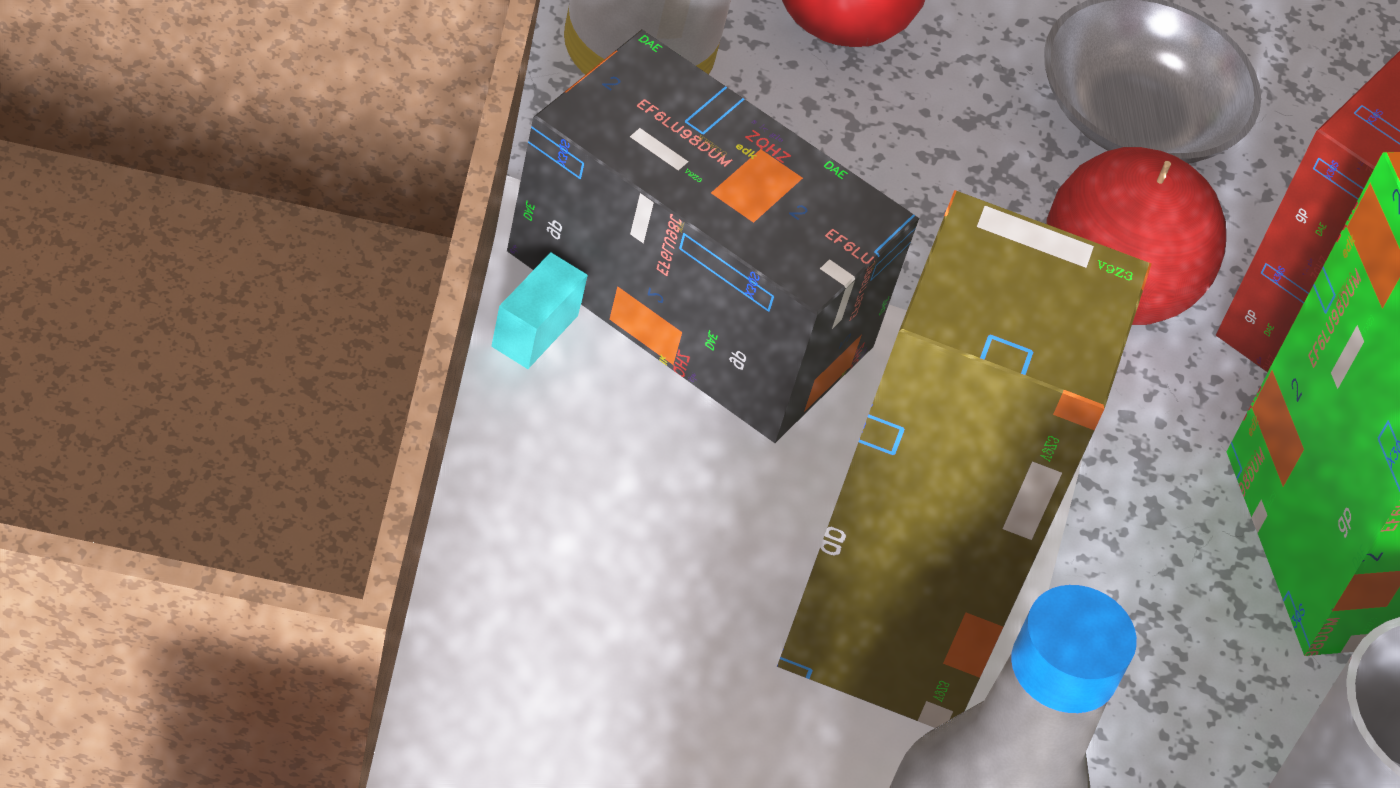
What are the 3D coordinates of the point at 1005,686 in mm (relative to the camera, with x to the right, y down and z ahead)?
(83, 79, 822)

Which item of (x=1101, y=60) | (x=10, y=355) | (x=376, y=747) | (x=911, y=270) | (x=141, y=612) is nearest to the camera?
(x=141, y=612)

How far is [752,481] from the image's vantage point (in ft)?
3.641

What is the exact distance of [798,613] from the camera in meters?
1.034

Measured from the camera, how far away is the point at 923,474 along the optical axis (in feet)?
3.148

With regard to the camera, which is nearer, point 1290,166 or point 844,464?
point 844,464

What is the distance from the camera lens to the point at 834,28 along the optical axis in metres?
1.232

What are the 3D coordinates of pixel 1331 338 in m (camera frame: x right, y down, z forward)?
(0.224, -0.020, 1.073)

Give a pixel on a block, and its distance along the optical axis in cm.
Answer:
(539,310), 111.0 cm

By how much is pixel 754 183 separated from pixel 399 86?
133mm

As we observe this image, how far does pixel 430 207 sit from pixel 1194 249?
0.953 ft

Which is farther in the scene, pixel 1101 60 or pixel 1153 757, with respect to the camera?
pixel 1101 60

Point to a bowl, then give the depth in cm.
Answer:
(1151, 78), 127.8 cm

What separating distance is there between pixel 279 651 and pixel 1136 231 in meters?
0.428

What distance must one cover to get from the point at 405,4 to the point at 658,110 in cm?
10.6

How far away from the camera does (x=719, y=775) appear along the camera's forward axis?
103.0 centimetres

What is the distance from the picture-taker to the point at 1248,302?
1.176 metres

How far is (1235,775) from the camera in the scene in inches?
42.18

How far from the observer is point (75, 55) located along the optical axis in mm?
1102
